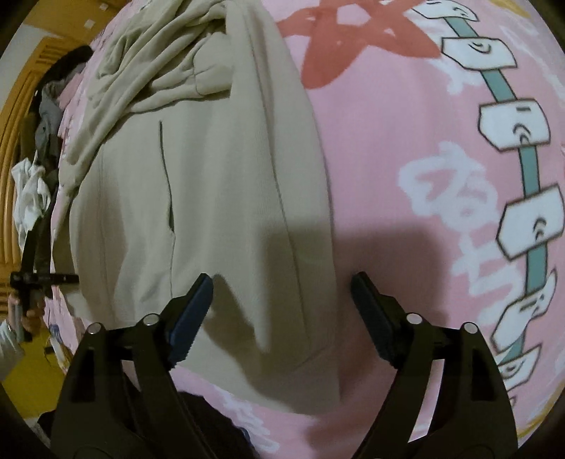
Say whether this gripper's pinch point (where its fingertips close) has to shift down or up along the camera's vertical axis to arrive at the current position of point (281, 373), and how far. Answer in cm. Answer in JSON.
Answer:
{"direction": "down", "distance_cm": 6.8}

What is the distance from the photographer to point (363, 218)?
12.2 centimetres

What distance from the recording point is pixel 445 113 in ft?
0.321

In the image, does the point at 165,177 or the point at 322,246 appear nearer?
the point at 322,246

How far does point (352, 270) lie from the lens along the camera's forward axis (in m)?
0.123

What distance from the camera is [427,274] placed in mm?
109

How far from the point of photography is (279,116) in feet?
0.410

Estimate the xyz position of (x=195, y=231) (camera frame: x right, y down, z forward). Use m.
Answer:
(-0.060, 0.007, 0.140)

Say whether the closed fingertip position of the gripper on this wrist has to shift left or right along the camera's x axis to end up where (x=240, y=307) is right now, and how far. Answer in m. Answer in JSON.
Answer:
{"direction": "left", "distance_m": 0.028}

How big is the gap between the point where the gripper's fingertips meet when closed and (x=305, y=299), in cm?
1.8

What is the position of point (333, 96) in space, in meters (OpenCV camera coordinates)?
(0.034, -0.082, 0.125)

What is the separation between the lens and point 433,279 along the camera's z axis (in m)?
0.108

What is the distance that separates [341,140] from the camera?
0.124m

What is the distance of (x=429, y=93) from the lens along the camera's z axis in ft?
0.332

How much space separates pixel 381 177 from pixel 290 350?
0.121 m

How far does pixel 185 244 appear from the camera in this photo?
5.58 inches

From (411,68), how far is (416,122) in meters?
0.046

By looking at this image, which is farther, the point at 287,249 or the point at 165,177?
the point at 165,177

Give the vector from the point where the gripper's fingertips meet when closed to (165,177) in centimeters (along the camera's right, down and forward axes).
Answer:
(-9.3, -7.0, 2.0)

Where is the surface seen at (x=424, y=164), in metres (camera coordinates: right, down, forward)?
(0.086, -0.035, 0.108)

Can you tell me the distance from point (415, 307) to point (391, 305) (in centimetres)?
4.7

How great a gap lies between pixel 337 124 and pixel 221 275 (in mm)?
121

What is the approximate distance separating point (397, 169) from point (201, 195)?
0.418 ft

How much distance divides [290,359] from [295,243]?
0.256 ft
